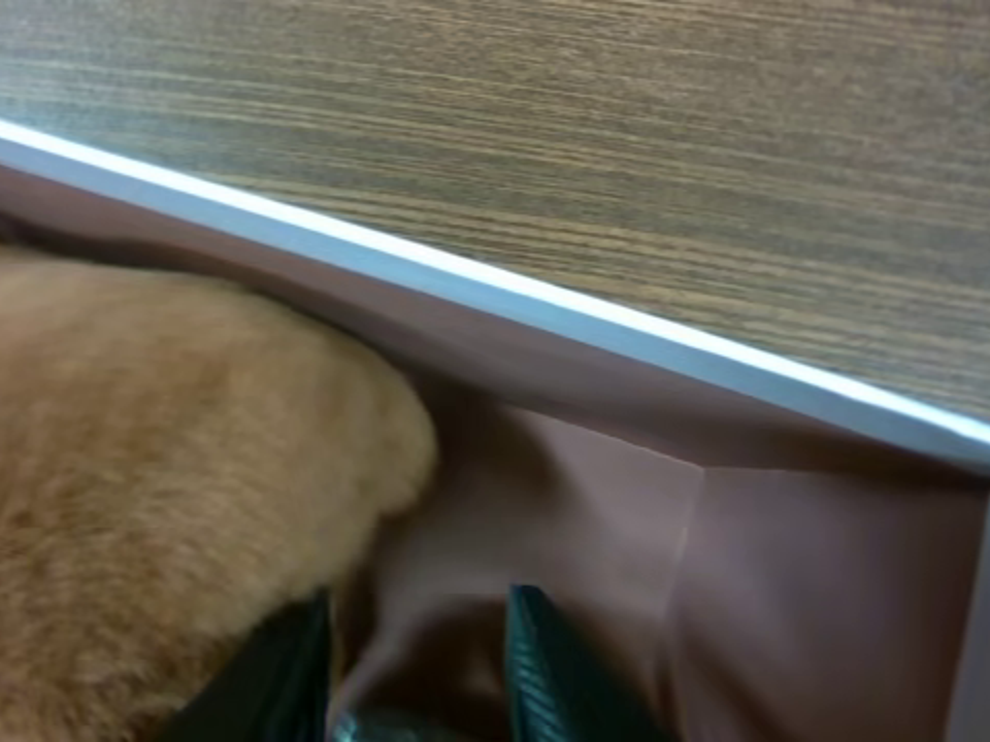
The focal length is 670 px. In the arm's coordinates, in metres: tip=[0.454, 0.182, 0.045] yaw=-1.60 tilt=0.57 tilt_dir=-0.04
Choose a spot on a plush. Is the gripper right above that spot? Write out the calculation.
Plush: pixel (89, 454)
Where the gripper would land: (415, 560)
Gap right in the image ≈ -0.041 m
Gap up in the image ≈ 0.022 m
Image right, in the arm's axes = (cos(yaw), sin(yaw)) = (cos(-1.60), sin(-1.60)) = (-0.029, -1.000)
Image up, in the arm's axes = (-sin(yaw), cos(yaw)) = (1.000, -0.029)
Move = gap right × image right + gap up × image up = -0.041 × (-0.029, -1.000) + 0.022 × (1.000, -0.029) = (0.023, 0.040) m
Goal = tip + move = (0.454, 0.182) + (0.023, 0.040) = (0.477, 0.222) m
Length of the move = √(0.023² + 0.040²) = 0.046 m
Lined up (within 0.02 m)? 0.046 ≥ 0.02, so no
